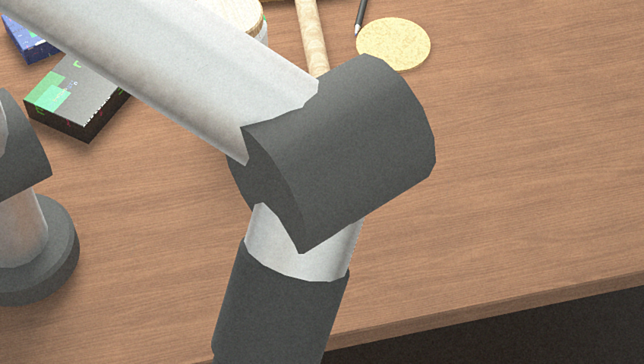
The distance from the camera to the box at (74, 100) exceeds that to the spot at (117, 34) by 50.9 centimeters.
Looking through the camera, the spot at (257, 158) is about 55.0 centimeters away.
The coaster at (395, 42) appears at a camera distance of 113.6 centimeters.
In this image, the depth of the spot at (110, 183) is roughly 101.7 centimeters.
